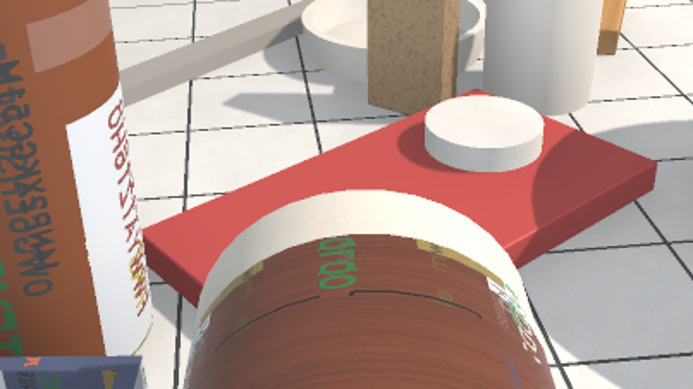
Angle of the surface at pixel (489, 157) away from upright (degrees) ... 2 deg
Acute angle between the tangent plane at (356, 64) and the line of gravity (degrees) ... 10 deg
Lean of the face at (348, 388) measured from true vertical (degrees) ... 82 deg
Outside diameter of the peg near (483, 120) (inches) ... 1.5 in
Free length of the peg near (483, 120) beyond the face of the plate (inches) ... 0.3 in
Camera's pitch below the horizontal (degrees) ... 31 deg
